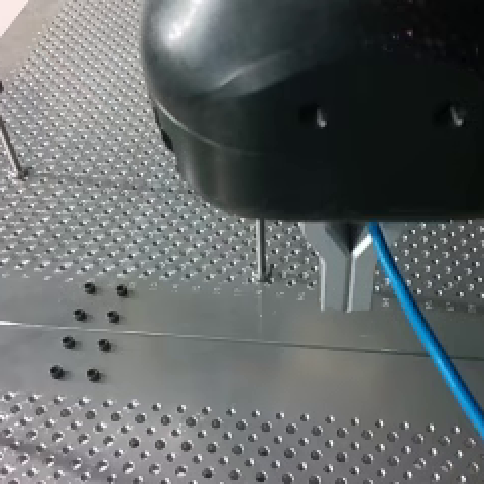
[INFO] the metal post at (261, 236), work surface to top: 60 mm
